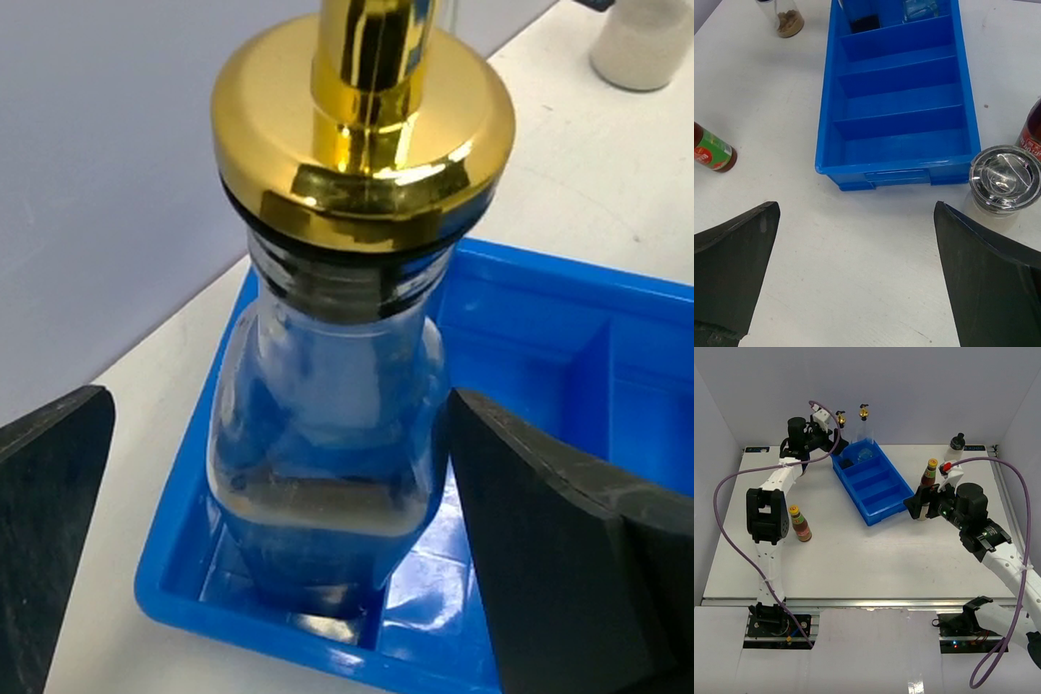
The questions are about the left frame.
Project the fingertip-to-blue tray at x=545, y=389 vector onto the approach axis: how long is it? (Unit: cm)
11.5 cm

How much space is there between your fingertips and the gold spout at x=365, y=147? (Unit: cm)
9.1 cm

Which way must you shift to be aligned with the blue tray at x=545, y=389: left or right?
right

